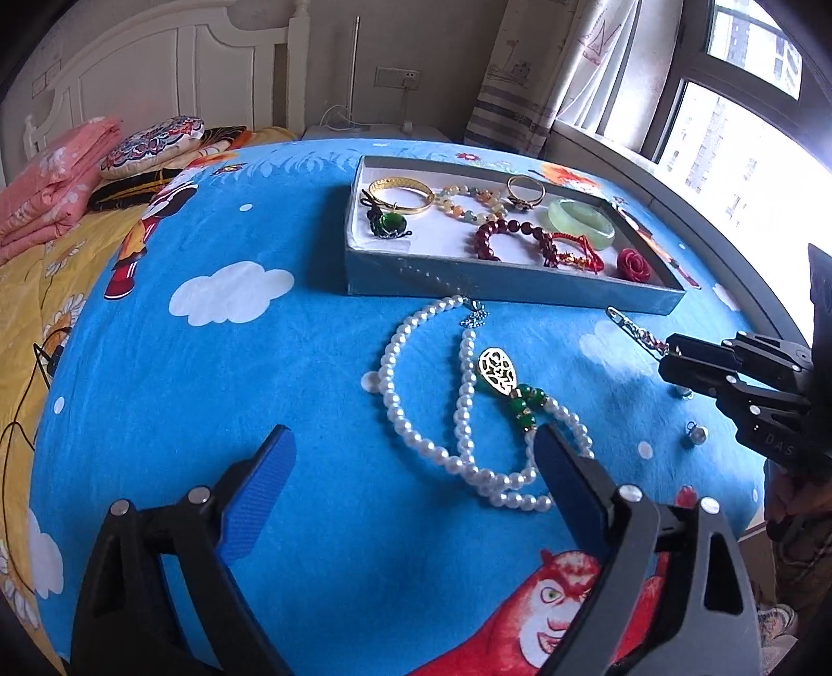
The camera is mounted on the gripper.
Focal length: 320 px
<question>Before the grasp: does the pierced gold-toned metal pendant fit within a 1 cm grip aperture? Reply YES or NO.</question>
<answer>NO</answer>
<question>Which sits in front relative to the camera, the pierced gold-toned metal pendant or the blue printed bedspread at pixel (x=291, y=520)? Reply in plain English.</question>
<answer>The blue printed bedspread, by the look of it.</answer>
